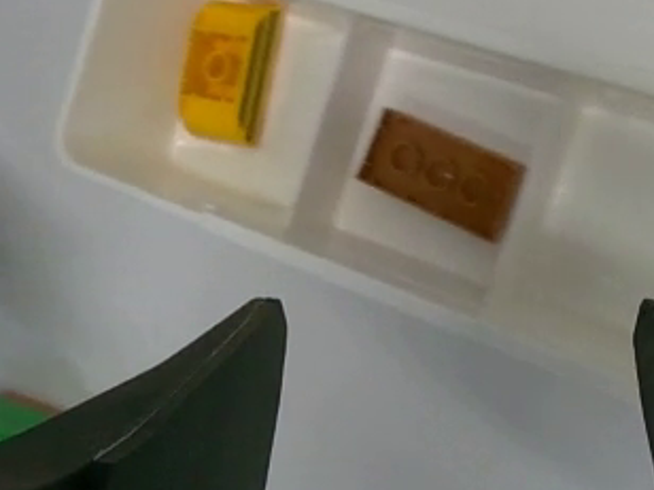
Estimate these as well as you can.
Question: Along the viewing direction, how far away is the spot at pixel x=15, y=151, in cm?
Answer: That's 45.0cm.

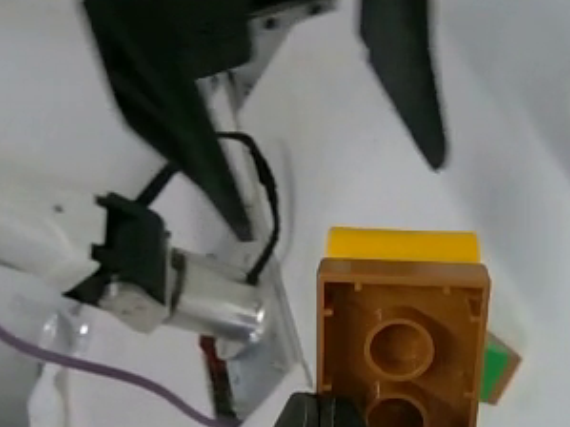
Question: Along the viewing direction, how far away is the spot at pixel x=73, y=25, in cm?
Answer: That's 85.8cm.

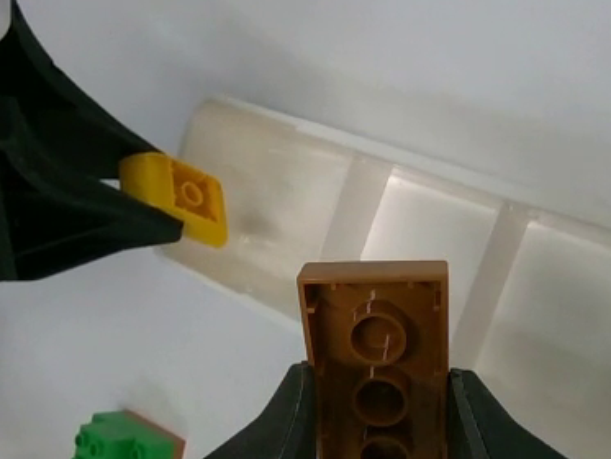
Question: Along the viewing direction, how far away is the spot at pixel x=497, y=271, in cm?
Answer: That's 30.8cm.

